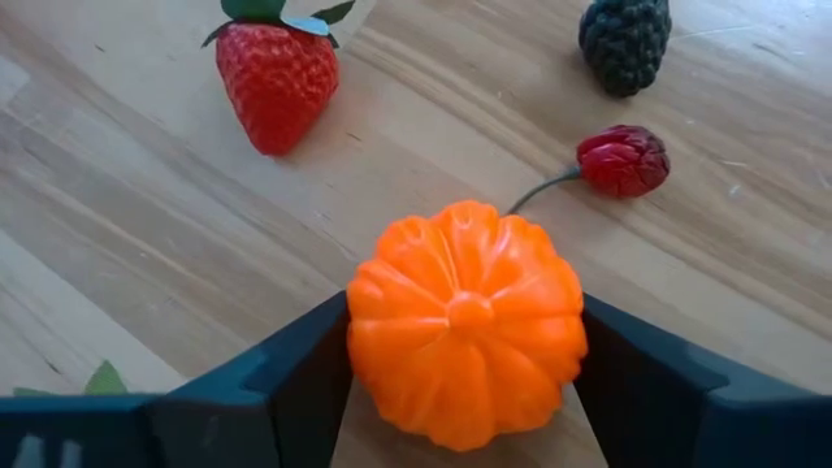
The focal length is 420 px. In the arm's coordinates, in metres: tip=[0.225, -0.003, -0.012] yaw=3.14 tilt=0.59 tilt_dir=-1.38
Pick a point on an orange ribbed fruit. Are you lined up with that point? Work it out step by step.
Orange ribbed fruit: at (464, 341)
Going straight down, the gripper lands at: (464, 308)
Error right in the image ~ 0.001 m
Error up in the image ~ -0.008 m
Image right, in the arm's axes = (cos(yaw), sin(yaw)) = (cos(3.14), sin(3.14)) = (-1.000, 0.002)
Image up, in the arm's axes = (-sin(yaw), cos(yaw)) = (-0.002, -1.000)
Move = error right * image right + error up * image up = 0.001 * (-1.000, 0.002) + (-0.008) * (-0.002, -1.000) = (-0.001, 0.008) m
Target = tip + move = (0.225, -0.003) + (-0.001, 0.008) = (0.224, 0.005) m
Length of the move = sqrt((-0.001)**2 + 0.008**2) = 0.008 m
Lined up (within 0.02 m)? 0.008 < 0.02, so yes
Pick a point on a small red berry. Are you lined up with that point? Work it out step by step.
Small red berry: at (624, 159)
Going straight down, the gripper lands at: (464, 308)
Error right in the image ~ 0.040 m
Error up in the image ~ 0.035 m
Image right, in the arm's axes = (cos(yaw), sin(yaw)) = (cos(3.14), sin(3.14)) = (-1.000, 0.002)
Image up, in the arm's axes = (-sin(yaw), cos(yaw)) = (-0.002, -1.000)
Move = error right * image right + error up * image up = 0.040 * (-1.000, 0.002) + 0.035 * (-0.002, -1.000) = (-0.040, -0.035) m
Target = tip + move = (0.225, -0.003) + (-0.040, -0.035) = (0.185, -0.038) m
Length of the move = sqrt((-0.040)**2 + (-0.035)**2) = 0.053 m
Lined up (within 0.02 m)? 0.053 >= 0.02, so no
